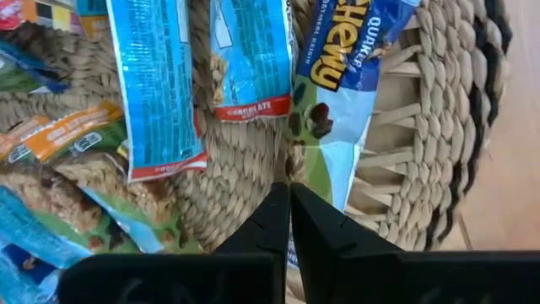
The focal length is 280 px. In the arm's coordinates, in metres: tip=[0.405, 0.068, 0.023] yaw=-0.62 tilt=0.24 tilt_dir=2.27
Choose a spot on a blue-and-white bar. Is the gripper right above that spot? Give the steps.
Blue-and-white bar: pixel (337, 101)
Where the gripper would land: (301, 175)
Offset right in the picture: about 0.014 m
Offset up in the picture: about 0.037 m
Picture right, in the arm's axes = (cos(yaw), sin(yaw)) = (cos(-0.62), sin(-0.62)) = (0.814, -0.581)
Picture up, in the arm's axes = (-sin(yaw), cos(yaw)) = (0.581, 0.814)
Move = offset right * picture right + offset up * picture up = 0.014 * (0.814, -0.581) + 0.037 * (0.581, 0.814) = (0.033, 0.022) m
Target = tip + move = (0.405, 0.068) + (0.033, 0.022) = (0.438, 0.090) m
Distance to move = sqrt(0.033^2 + 0.022^2) = 0.040 m
Lined up (within 0.02 m)? 0.040 >= 0.02, so no
